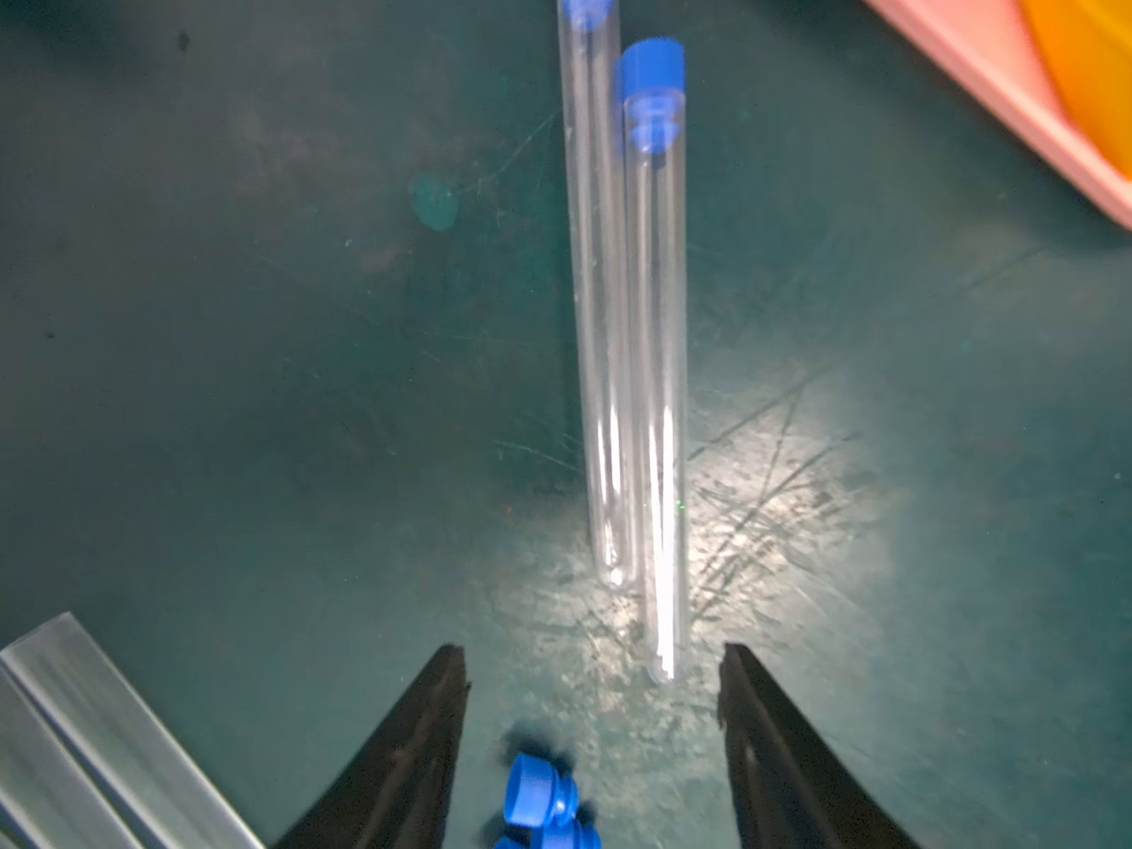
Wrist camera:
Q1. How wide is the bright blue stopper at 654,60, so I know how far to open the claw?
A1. Approximately 1.4 cm

